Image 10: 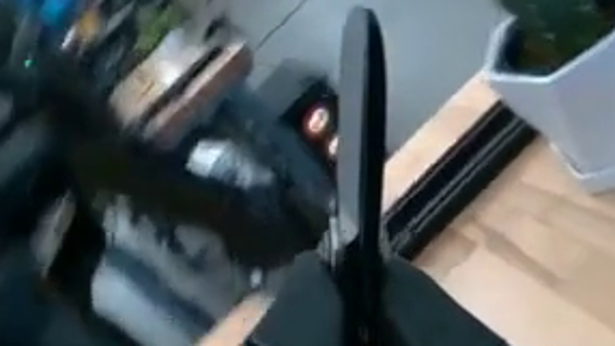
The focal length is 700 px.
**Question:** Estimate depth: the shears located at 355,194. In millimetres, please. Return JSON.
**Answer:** {"answer_mm": 99}

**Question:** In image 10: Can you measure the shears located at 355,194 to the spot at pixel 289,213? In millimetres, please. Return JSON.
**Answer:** {"answer_mm": 552}

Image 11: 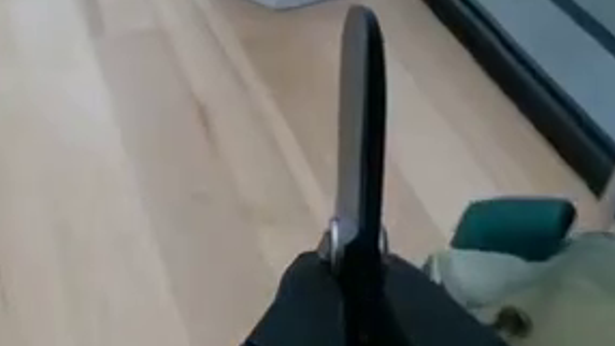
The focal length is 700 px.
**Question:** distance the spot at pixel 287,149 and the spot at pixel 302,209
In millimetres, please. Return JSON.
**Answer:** {"answer_mm": 45}

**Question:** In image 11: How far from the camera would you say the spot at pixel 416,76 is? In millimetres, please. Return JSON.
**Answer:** {"answer_mm": 454}

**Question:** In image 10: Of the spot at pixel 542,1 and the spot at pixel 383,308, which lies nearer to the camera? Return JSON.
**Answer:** {"answer": "spot at pixel 383,308"}

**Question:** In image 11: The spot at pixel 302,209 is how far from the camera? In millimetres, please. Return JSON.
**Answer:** {"answer_mm": 368}

